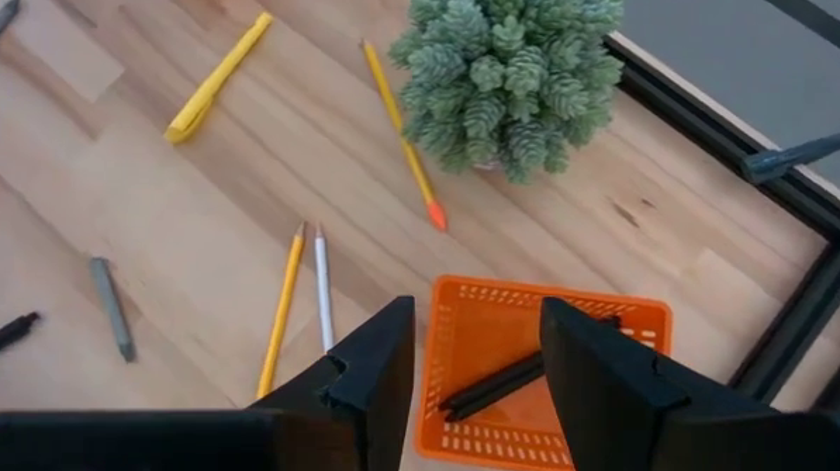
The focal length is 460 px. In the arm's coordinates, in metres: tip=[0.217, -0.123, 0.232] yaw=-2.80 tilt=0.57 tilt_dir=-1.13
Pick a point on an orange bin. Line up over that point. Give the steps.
Orange bin: at (486, 311)
Going straight down, the gripper lands at: (475, 328)
Gap right in the image ≈ 0.008 m
Gap up in the image ≈ 0.012 m
Image right, in the arm's axes = (cos(yaw), sin(yaw)) = (cos(-2.80), sin(-2.80)) = (-0.942, -0.335)
Image up, in the arm's axes = (-sin(yaw), cos(yaw)) = (0.335, -0.942)
Move = gap right · image right + gap up · image up = 0.008 · (-0.942, -0.335) + 0.012 · (0.335, -0.942) = (-0.004, -0.014) m
Goal = tip + move = (0.217, -0.123) + (-0.004, -0.014) = (0.213, -0.137) m
Distance to move = √((-0.004)² + (-0.014)²) = 0.015 m
Lined up before moving (within 0.02 m)? 0.015 < 0.02, so yes
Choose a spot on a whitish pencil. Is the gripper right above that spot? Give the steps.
Whitish pencil: at (320, 235)
Going straight down, the gripper lands at: (475, 328)
Gap right in the image ≈ -0.121 m
Gap up in the image ≈ 0.071 m
Image right, in the arm's axes = (cos(yaw), sin(yaw)) = (cos(-2.80), sin(-2.80)) = (-0.942, -0.335)
Image up, in the arm's axes = (-sin(yaw), cos(yaw)) = (0.335, -0.942)
Move = gap right · image right + gap up · image up = -0.121 · (-0.942, -0.335) + 0.071 · (0.335, -0.942) = (0.138, -0.026) m
Goal = tip + move = (0.217, -0.123) + (0.138, -0.026) = (0.355, -0.149) m
Distance to move = √(0.138² + (-0.026)²) = 0.140 m
Lined up (within 0.02 m)? 0.140 ≥ 0.02, so no
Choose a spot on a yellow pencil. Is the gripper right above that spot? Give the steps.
Yellow pencil: at (435, 211)
Going straight down, the gripper lands at: (475, 328)
Gap right in the image ≈ -0.029 m
Gap up in the image ≈ 0.088 m
Image right, in the arm's axes = (cos(yaw), sin(yaw)) = (cos(-2.80), sin(-2.80)) = (-0.942, -0.335)
Image up, in the arm's axes = (-sin(yaw), cos(yaw)) = (0.335, -0.942)
Move = gap right · image right + gap up · image up = -0.029 · (-0.942, -0.335) + 0.088 · (0.335, -0.942) = (0.057, -0.073) m
Goal = tip + move = (0.217, -0.123) + (0.057, -0.073) = (0.274, -0.196) m
Distance to move = √(0.057² + (-0.073)²) = 0.093 m
Lined up (within 0.02 m)? 0.093 ≥ 0.02, so no
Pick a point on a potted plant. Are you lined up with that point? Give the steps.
Potted plant: at (507, 92)
Going straight down, the gripper lands at: (475, 328)
Gap right in the image ≈ 0.019 m
Gap up in the image ≈ 0.128 m
Image right, in the arm's axes = (cos(yaw), sin(yaw)) = (cos(-2.80), sin(-2.80)) = (-0.942, -0.335)
Image up, in the arm's axes = (-sin(yaw), cos(yaw)) = (0.335, -0.942)
Move = gap right · image right + gap up · image up = 0.019 · (-0.942, -0.335) + 0.128 · (0.335, -0.942) = (0.025, -0.127) m
Goal = tip + move = (0.217, -0.123) + (0.025, -0.127) = (0.242, -0.250) m
Distance to move = √(0.025² + (-0.127)²) = 0.129 m
Lined up (within 0.02 m)? 0.129 ≥ 0.02, so no
